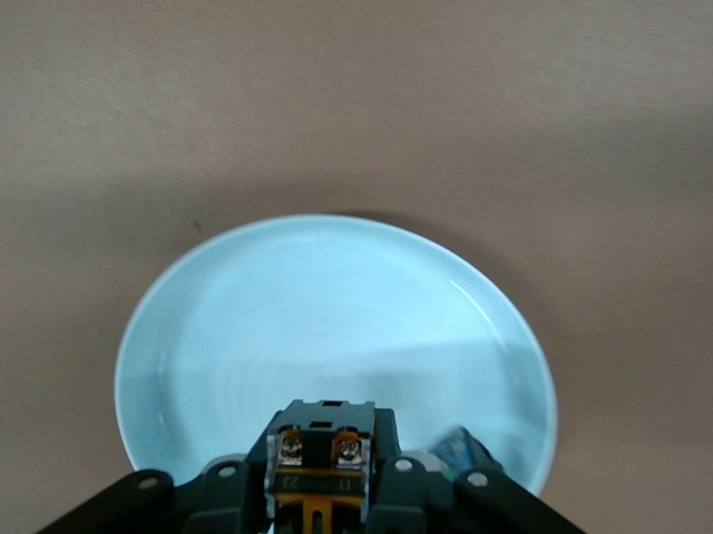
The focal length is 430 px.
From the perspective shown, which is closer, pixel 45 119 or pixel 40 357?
pixel 45 119

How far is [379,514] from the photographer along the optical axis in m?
0.091

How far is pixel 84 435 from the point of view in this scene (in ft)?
0.725

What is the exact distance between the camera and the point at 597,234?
0.170 m

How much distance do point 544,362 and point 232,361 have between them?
5.35 inches

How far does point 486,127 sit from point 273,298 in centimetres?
11.1

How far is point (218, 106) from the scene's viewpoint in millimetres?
166

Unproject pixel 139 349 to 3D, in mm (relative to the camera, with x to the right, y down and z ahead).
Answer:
(-97, 35, 190)

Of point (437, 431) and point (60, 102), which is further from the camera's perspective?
point (437, 431)

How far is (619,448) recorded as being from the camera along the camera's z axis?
0.651 ft

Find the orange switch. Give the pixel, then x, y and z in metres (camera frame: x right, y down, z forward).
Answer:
[321, 445], at (-0.010, 0.046, 0.113)

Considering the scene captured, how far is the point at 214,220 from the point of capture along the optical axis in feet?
0.591

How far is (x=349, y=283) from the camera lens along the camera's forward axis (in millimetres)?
184

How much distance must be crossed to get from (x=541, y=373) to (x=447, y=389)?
4.3 cm

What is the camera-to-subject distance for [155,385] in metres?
0.201

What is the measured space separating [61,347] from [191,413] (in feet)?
0.227

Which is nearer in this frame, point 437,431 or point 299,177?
point 299,177

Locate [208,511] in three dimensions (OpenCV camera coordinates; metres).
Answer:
(-0.033, 0.053, 0.094)
